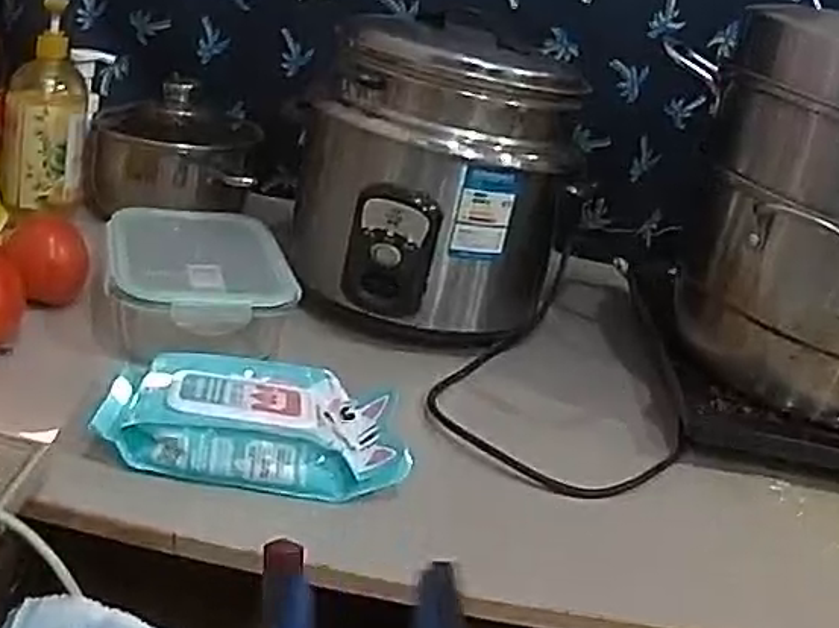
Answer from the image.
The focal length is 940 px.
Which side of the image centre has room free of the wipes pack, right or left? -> right
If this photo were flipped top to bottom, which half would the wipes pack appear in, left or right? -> left
